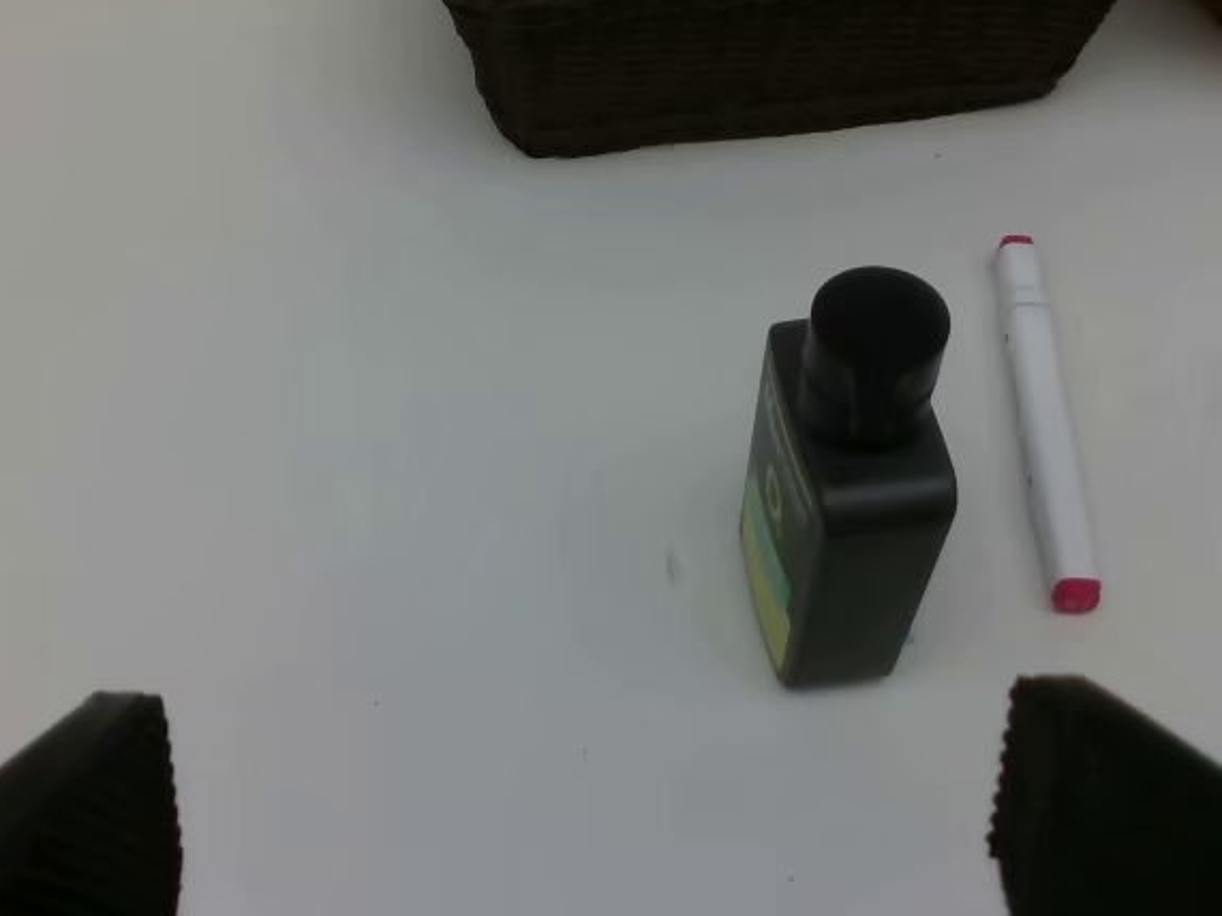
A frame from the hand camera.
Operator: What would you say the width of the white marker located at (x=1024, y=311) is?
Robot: 1.7 cm.
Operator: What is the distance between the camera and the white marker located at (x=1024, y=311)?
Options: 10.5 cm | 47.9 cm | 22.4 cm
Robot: 47.9 cm
